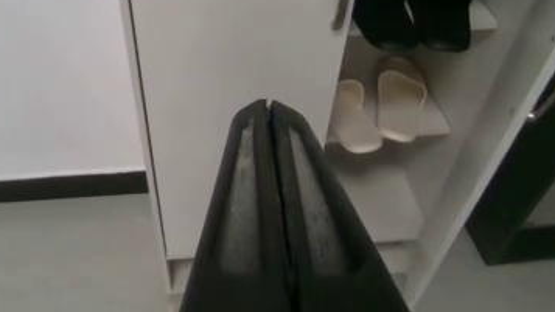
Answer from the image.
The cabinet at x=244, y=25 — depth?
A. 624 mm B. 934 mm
A
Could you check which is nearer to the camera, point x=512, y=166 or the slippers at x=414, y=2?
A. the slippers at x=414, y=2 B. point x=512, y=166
A
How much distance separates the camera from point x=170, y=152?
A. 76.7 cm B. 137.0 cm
A
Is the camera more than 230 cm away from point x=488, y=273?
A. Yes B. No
B
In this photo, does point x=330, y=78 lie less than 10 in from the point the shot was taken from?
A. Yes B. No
B
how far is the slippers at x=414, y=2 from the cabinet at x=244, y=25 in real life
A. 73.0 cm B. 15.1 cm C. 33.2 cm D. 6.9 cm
C
